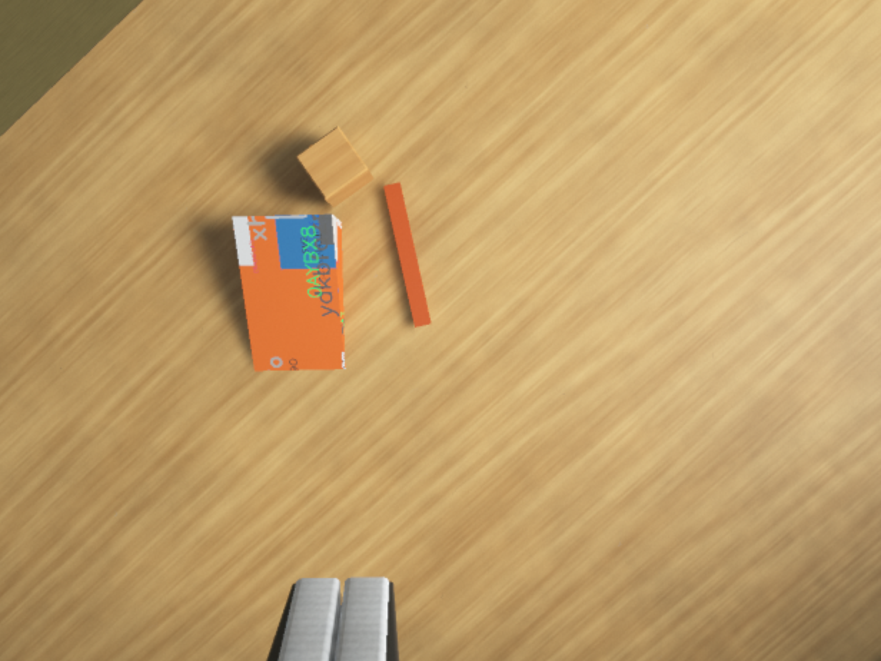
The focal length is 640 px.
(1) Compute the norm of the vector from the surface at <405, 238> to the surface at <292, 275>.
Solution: 78 mm
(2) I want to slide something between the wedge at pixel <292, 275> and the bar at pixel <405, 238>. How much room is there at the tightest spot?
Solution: 33 mm
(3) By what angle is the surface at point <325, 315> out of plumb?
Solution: 70 deg
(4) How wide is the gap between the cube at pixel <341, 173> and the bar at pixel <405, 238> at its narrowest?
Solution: 9 mm
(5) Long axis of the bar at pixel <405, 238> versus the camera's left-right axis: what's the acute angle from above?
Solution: 78 deg
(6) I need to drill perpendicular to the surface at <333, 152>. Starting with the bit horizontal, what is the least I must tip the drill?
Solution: 90 deg
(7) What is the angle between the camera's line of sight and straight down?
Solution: 2 deg
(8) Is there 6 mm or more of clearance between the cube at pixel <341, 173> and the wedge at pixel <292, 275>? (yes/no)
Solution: Yes
